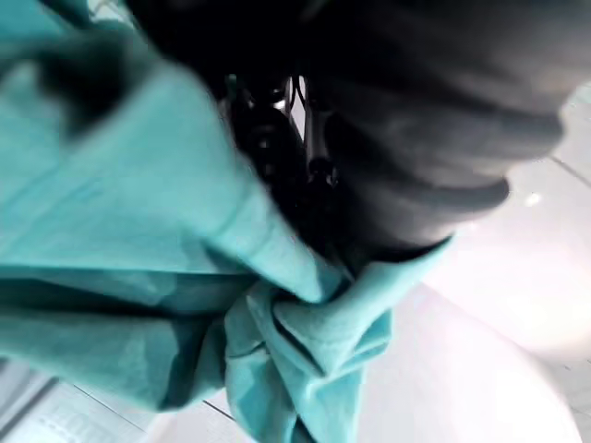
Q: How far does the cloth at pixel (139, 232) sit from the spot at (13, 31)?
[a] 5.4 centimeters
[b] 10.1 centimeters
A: [a]
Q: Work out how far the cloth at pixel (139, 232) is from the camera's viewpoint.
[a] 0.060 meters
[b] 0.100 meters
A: [a]
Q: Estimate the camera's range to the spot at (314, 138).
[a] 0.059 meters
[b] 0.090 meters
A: [b]
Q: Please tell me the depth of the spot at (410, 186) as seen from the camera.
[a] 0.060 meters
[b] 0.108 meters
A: [a]
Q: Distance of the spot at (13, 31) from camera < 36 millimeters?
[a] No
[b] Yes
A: [a]
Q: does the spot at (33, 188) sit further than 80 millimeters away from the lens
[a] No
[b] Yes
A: [a]
